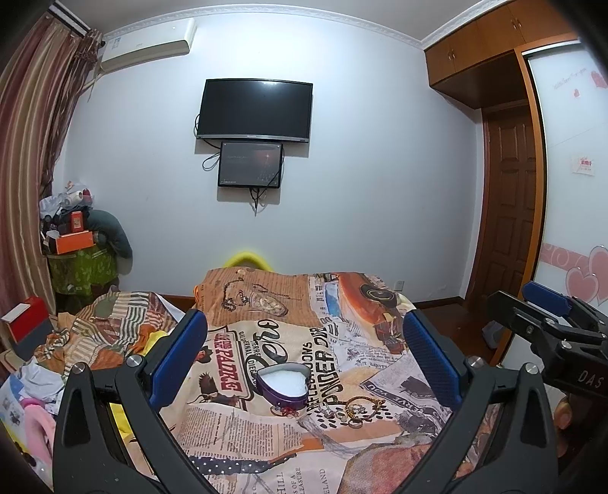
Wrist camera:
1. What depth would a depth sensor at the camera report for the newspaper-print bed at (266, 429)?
approximately 26.2 cm
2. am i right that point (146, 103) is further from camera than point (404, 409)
yes
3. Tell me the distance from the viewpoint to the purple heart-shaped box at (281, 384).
approximately 35.5 cm
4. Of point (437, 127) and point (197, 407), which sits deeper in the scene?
point (437, 127)
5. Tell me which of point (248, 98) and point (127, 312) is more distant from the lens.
point (248, 98)
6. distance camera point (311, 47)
approximately 131.4 cm
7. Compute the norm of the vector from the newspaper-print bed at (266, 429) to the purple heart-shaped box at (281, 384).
approximately 9.9 cm
